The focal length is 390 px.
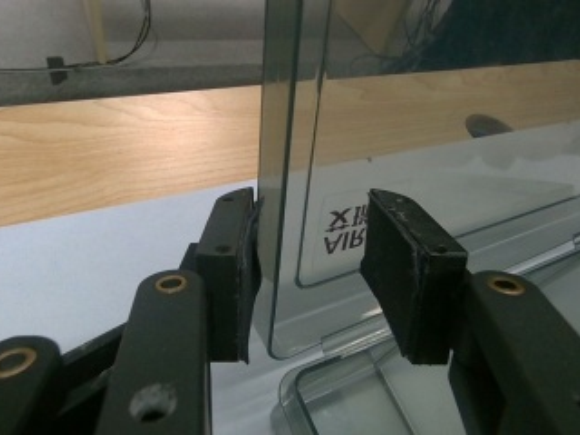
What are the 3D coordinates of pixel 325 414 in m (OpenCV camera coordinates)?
(0.012, 0.070, 0.140)

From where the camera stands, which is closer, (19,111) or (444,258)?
(444,258)

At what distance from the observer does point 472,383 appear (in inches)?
2.88

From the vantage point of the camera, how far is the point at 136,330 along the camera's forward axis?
0.199 ft

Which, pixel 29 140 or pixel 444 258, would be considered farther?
pixel 29 140

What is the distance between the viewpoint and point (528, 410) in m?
0.052

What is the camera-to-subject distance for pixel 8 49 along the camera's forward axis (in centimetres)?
124.6

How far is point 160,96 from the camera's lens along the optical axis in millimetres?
254

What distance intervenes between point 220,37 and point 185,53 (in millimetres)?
186

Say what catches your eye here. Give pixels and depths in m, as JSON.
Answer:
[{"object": "lid", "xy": [450, 173], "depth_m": 0.136}]

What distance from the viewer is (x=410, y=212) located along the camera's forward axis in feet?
0.306

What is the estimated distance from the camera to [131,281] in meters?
0.153

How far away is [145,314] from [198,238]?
110 mm

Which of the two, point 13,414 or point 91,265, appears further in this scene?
point 91,265

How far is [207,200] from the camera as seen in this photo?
0.186m

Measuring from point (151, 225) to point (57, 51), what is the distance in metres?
1.461

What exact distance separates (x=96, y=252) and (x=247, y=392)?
0.081 m

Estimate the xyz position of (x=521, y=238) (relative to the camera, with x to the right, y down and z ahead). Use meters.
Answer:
(0.101, 0.009, 0.175)
